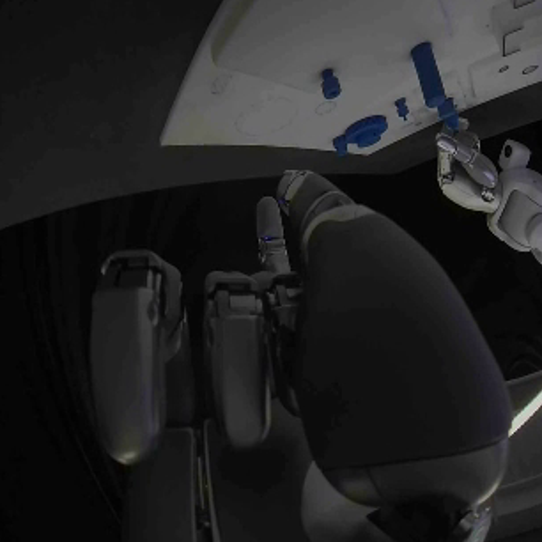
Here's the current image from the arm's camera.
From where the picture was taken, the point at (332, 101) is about 198 millimetres away.
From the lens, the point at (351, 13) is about 85 millimetres away.
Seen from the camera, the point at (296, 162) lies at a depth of 363 millimetres.
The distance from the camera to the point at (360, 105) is 211 millimetres.
